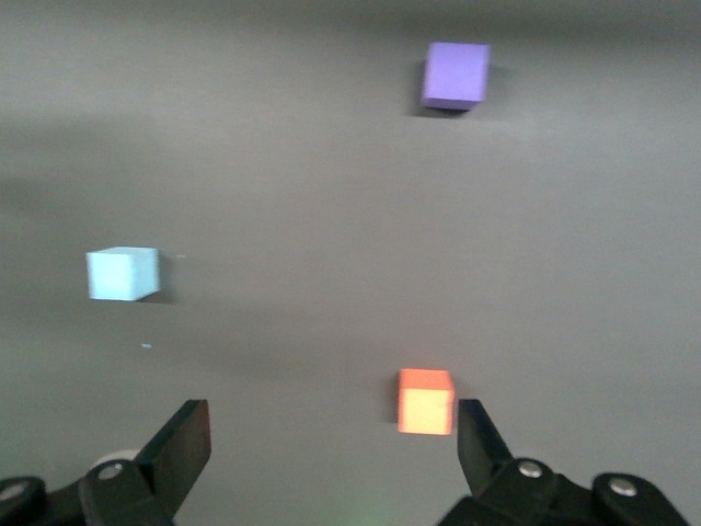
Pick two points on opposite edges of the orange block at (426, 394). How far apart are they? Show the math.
Real size ≈ 8.4 cm
Opposite edges: (426, 369), (426, 434)
Apparent size = 434 − 369 = 65 px
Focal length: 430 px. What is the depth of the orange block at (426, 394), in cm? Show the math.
Distance = focal length × real size / apparent size = 430 × 8.4 / 65 = 55.6 cm
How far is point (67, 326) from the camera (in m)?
0.631
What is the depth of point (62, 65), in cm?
56.6
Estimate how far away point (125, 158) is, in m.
0.581
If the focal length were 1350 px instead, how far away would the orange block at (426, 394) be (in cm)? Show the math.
Distance = focal length × real size / apparent size = 1350 × 8.4 / 65 = 174.5 cm
